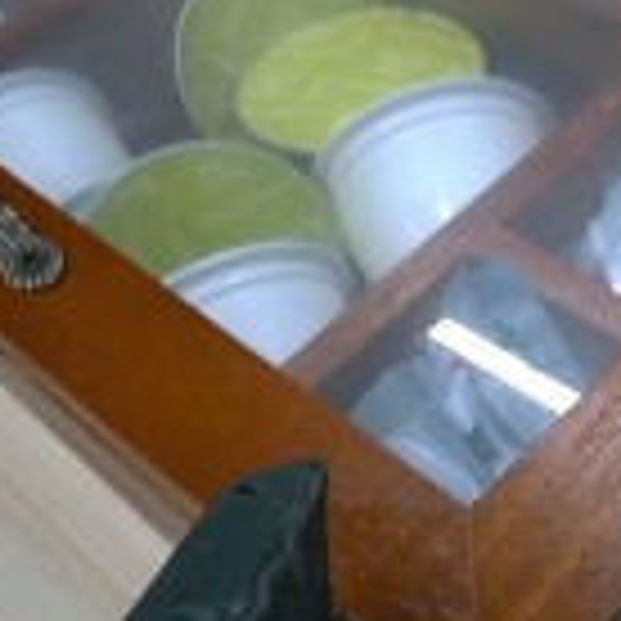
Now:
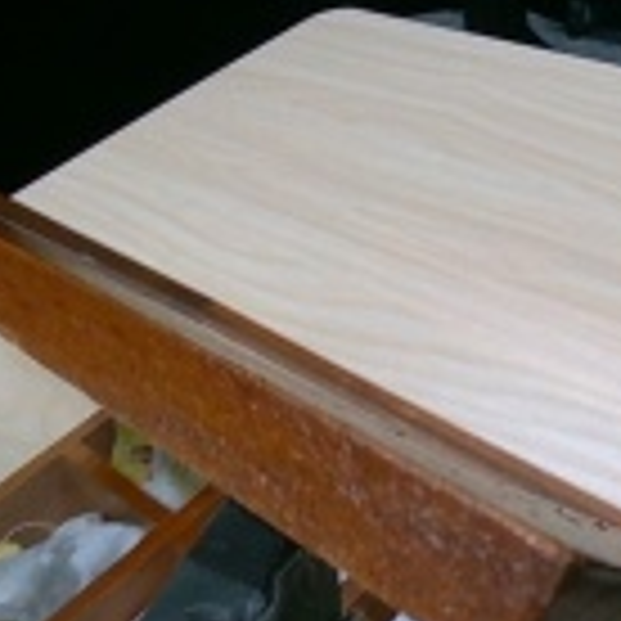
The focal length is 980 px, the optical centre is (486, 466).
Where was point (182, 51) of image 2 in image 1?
out of view
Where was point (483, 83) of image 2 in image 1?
out of view
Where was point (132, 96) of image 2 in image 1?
out of view
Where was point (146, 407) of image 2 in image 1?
moved
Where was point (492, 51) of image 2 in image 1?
out of view
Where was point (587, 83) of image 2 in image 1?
out of view
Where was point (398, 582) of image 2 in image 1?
on the gripper
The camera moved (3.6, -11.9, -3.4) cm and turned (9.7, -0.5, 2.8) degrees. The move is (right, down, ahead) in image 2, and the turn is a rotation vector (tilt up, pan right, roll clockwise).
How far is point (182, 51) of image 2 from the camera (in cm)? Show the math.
Same point in image 1: out of view, so can't triangulate
Depth ~ 106.4 cm
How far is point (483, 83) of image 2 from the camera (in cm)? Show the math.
Same point in image 1: out of view, so can't triangulate
Depth ~ 56.1 cm
